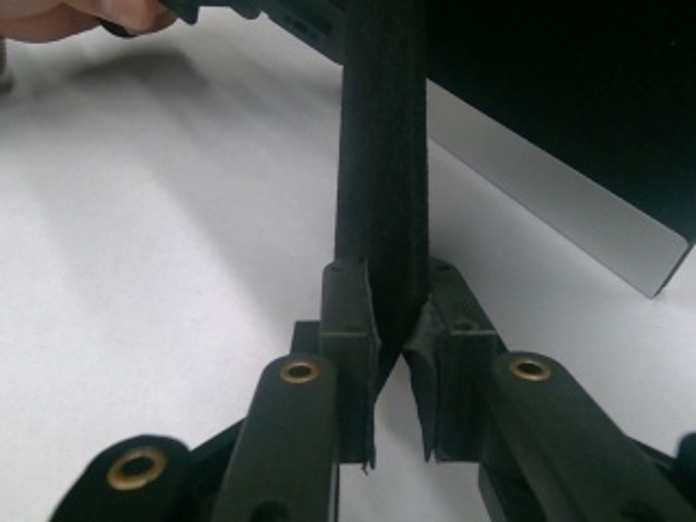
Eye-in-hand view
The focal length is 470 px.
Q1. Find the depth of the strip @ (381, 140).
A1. It's roughly 8.7 cm from the lens.

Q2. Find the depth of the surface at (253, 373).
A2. It's roughly 13.5 cm from the lens.

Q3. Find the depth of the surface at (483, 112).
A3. It's roughly 15.4 cm from the lens.

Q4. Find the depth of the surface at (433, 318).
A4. It's roughly 8.3 cm from the lens.

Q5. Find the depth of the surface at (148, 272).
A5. It's roughly 16.2 cm from the lens.

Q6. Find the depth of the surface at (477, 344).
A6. It's roughly 7.3 cm from the lens.

